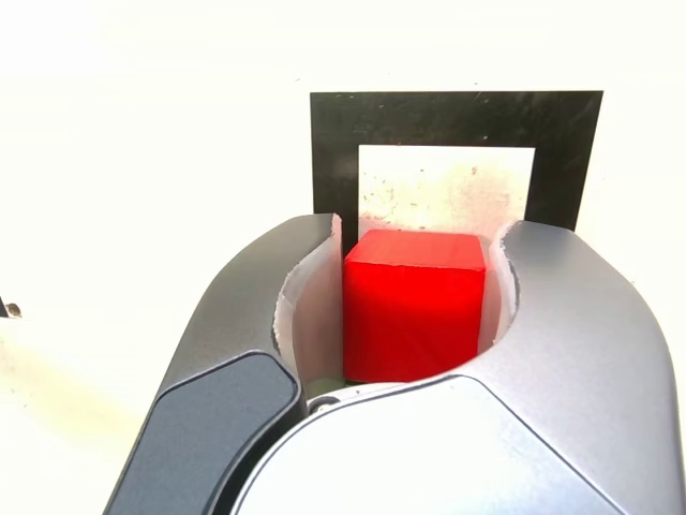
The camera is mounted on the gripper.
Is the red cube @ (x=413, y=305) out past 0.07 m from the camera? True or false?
true
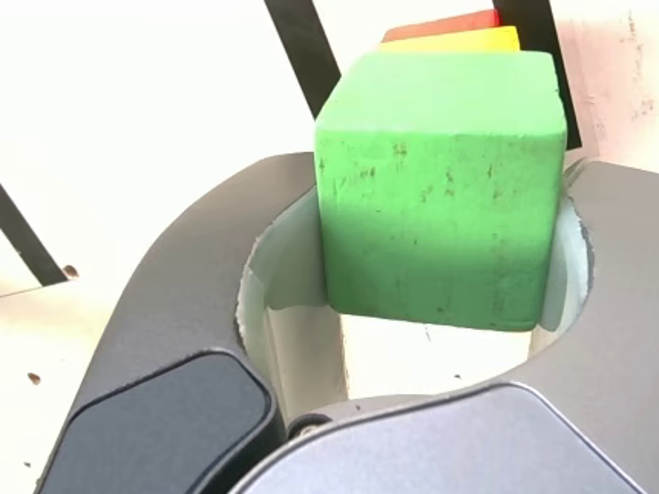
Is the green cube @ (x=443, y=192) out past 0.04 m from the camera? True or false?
true
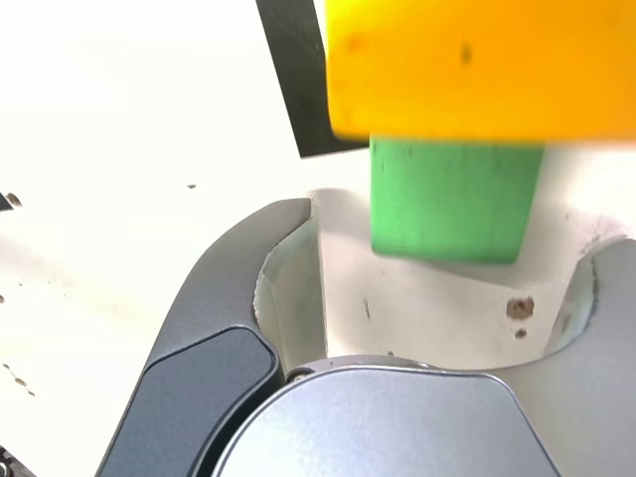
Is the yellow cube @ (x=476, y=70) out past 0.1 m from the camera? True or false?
false
